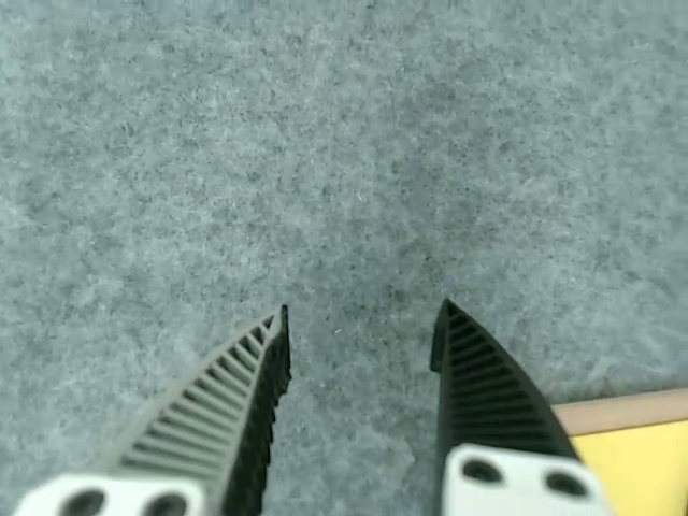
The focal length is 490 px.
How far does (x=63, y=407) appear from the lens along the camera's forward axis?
164 mm

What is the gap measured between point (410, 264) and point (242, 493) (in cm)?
12.2

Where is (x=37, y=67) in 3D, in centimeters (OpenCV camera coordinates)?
(-11.3, -7.1, 18.5)

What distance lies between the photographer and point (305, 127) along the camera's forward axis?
7.77 inches

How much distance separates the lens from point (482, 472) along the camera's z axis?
0.259ft

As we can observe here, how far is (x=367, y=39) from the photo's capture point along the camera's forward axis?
0.21 metres

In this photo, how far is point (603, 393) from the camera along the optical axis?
0.20 meters

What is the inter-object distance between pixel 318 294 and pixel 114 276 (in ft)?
0.24

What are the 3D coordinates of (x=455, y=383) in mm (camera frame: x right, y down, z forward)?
(26, 27, 104)

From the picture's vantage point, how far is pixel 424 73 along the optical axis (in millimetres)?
211

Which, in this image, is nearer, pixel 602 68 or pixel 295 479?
pixel 295 479

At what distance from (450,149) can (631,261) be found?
9.0 cm

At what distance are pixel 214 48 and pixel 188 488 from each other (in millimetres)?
174

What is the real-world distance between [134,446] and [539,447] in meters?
0.07

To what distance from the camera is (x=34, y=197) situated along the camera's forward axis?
0.576 ft

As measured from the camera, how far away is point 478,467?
0.258 feet

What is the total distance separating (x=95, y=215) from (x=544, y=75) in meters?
0.20

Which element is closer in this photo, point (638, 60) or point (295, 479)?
point (295, 479)

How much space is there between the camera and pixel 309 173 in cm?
19.3

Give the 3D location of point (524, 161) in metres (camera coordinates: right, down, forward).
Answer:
(0.081, -0.039, 0.211)
